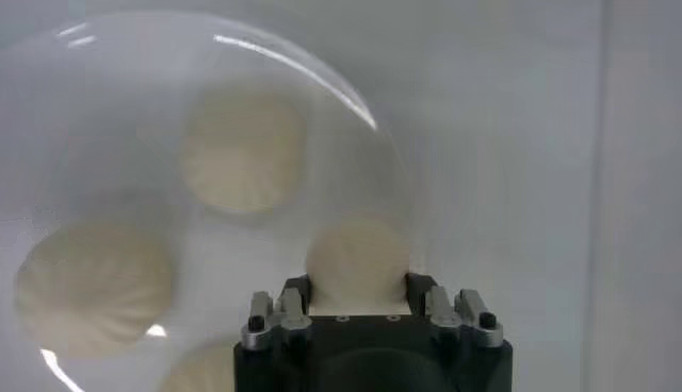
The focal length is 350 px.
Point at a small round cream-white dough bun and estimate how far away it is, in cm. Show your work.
Pixel: (93, 284)
Edge pixels: (93, 222), (93, 356)
Apparent size = 356 - 222 = 134 px
Real size ≈ 7.9 cm
Depth = focal length · real size / apparent size = 350 · 7.9 / 134 = 20.6 cm
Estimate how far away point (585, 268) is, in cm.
32.4
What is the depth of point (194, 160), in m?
0.227
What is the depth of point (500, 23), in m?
0.294
